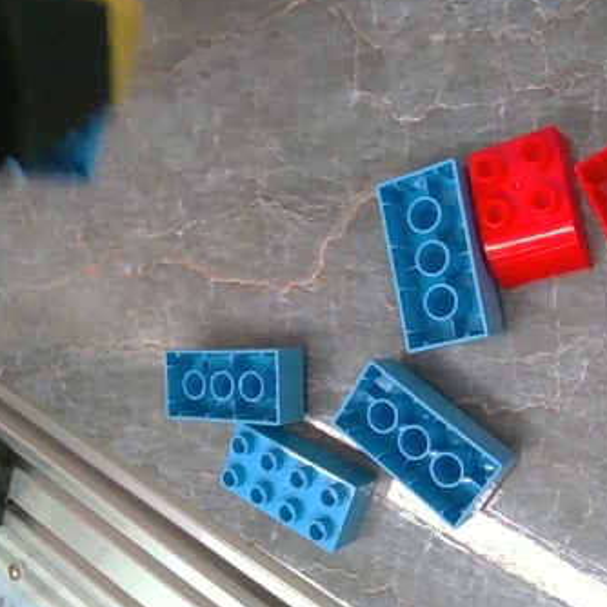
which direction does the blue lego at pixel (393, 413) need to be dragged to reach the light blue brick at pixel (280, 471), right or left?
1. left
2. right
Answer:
1
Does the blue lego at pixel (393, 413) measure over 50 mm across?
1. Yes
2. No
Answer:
2
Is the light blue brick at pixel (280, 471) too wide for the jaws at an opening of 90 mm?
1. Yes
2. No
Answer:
2
